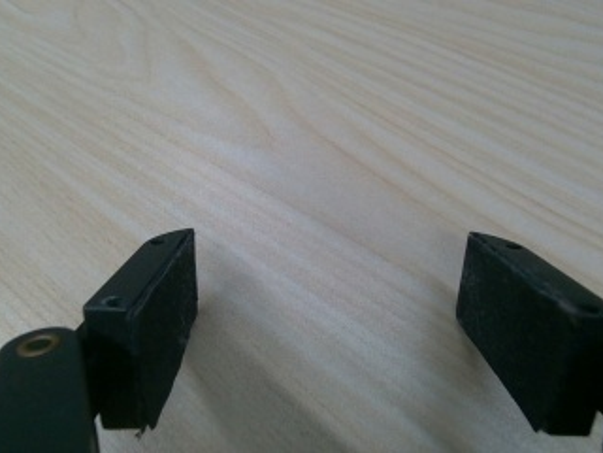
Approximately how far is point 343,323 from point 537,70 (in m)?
0.126

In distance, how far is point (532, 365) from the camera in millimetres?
66

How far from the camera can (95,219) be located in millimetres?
120

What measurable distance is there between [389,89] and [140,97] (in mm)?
90

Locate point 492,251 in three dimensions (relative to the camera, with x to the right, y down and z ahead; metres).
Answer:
(0.036, 0.005, 0.078)

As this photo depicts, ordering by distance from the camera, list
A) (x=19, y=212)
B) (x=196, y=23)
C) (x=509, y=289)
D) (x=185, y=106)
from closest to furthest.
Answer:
(x=509, y=289)
(x=19, y=212)
(x=185, y=106)
(x=196, y=23)

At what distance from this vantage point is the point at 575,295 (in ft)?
0.207

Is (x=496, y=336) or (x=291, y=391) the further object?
(x=291, y=391)

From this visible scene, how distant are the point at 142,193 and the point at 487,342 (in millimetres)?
101

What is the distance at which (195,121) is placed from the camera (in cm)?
14.0

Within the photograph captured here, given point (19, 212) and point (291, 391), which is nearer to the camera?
point (291, 391)

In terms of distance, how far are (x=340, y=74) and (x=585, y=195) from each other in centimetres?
9.1

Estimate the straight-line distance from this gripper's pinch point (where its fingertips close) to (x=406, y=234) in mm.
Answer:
27

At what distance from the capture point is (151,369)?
6.7 cm

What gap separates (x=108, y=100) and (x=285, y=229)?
82 millimetres

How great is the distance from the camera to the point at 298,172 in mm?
131

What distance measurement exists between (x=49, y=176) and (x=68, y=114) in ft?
0.089

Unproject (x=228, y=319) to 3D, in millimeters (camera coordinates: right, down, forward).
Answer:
(-19, 24, 107)

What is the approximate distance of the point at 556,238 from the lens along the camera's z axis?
12.1cm

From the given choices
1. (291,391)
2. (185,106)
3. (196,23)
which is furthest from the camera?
(196,23)

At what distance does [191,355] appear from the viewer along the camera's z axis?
0.102 meters

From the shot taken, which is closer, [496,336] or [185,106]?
[496,336]

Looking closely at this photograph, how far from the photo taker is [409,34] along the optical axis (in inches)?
6.54

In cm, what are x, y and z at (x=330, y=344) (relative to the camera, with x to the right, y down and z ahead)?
(0.7, 3.0, 10.4)

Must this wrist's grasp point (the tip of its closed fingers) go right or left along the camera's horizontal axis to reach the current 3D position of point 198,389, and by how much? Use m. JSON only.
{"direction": "left", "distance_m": 0.030}

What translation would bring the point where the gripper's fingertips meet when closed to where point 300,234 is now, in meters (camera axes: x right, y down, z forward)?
(-0.005, -0.004, 0.007)

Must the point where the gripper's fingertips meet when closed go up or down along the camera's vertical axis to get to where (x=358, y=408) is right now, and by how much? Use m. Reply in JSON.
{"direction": "down", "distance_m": 0.036}
